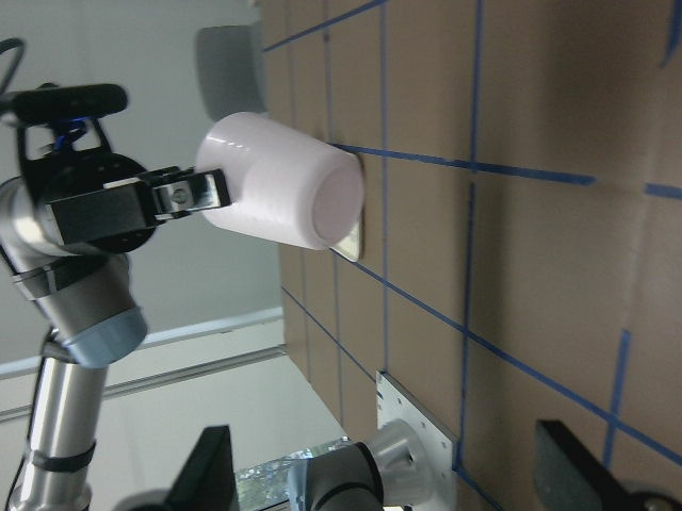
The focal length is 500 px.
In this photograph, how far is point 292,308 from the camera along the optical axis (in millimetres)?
1209

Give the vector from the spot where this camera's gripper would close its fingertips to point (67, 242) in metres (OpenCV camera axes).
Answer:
(-0.176, -0.066, 0.135)

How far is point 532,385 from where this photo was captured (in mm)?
583

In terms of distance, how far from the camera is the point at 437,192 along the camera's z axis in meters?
0.647

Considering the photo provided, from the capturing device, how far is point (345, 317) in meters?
0.967

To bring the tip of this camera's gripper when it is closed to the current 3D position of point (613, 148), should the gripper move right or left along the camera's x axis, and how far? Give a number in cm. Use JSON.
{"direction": "right", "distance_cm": 22.4}

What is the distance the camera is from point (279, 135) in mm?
347

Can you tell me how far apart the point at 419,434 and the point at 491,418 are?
0.189 m

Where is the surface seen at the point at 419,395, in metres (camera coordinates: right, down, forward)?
(0.124, 0.227, 0.804)

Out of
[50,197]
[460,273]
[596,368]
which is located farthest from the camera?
[460,273]

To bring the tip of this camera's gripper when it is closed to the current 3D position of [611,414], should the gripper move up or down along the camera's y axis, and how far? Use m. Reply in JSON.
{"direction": "down", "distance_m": 0.103}

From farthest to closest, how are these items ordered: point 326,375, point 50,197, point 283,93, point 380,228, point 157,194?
point 326,375 → point 283,93 → point 380,228 → point 50,197 → point 157,194

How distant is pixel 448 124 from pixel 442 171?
0.199ft

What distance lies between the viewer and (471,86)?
1.822 feet

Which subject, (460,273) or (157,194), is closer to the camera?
(157,194)

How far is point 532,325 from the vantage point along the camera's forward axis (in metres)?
0.560

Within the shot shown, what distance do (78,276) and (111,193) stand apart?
0.140m

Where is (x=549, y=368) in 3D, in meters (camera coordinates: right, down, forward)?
(0.230, 0.127, 0.553)

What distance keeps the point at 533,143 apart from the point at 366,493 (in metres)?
0.491

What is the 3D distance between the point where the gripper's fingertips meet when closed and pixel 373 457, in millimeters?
631

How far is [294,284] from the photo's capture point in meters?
1.161

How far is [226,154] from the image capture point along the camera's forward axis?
0.343 m

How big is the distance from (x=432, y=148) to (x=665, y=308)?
0.323 metres

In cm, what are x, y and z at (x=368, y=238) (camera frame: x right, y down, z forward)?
(4.2, -2.8, 82.6)

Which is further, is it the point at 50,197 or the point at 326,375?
the point at 326,375

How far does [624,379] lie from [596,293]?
0.087m

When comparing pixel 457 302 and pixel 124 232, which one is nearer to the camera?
pixel 124 232
